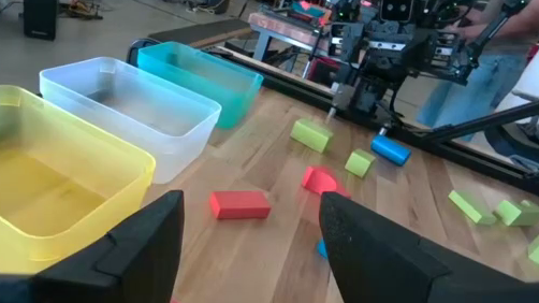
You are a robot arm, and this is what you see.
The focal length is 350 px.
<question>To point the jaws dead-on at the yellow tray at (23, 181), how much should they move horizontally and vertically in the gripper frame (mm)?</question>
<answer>Left 199 mm, then down 82 mm</answer>
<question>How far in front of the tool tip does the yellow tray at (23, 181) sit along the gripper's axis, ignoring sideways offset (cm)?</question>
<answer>19.3 cm</answer>
